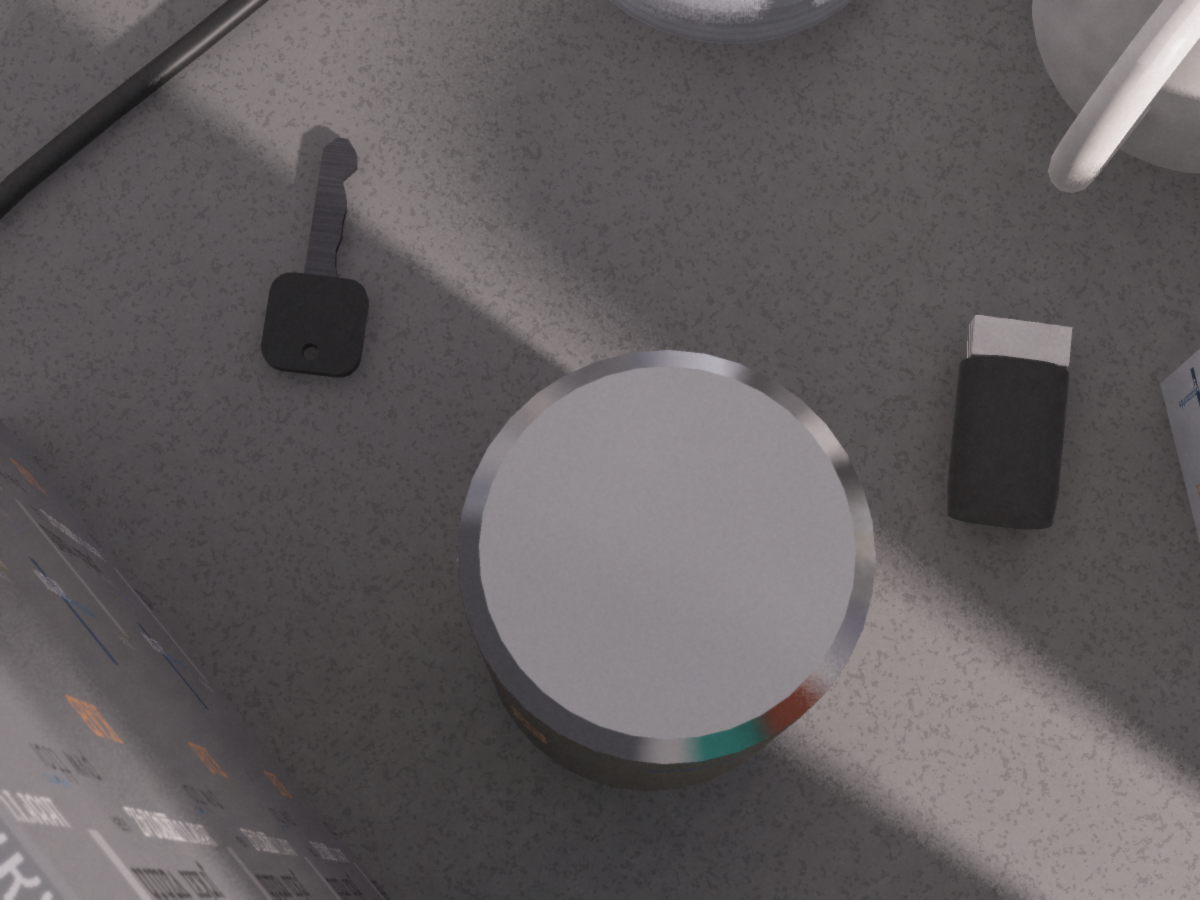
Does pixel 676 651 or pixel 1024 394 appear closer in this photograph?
pixel 676 651

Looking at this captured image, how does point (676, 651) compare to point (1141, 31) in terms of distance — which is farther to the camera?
point (1141, 31)

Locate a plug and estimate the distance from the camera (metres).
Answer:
[1009, 424], 0.473 metres

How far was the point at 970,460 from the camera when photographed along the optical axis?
0.473m

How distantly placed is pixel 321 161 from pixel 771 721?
0.198 m

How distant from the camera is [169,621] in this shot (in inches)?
18.93

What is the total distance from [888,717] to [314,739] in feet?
0.421

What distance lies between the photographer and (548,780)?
474mm

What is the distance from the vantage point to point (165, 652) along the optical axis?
42.4 cm

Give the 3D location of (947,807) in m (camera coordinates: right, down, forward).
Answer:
(0.077, 0.079, 0.474)

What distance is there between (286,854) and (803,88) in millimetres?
241

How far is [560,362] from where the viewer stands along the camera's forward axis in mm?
494

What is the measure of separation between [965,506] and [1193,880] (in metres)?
0.097

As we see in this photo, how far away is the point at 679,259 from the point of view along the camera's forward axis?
499 millimetres

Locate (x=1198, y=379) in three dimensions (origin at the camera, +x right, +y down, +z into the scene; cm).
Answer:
(13.1, -1.5, 46.6)

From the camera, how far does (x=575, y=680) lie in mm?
369

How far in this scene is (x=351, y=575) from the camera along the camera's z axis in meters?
0.483

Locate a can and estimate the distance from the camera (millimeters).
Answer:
(664,566), 373 millimeters

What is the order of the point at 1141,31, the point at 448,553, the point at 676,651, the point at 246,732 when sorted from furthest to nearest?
the point at 448,553 → the point at 246,732 → the point at 1141,31 → the point at 676,651
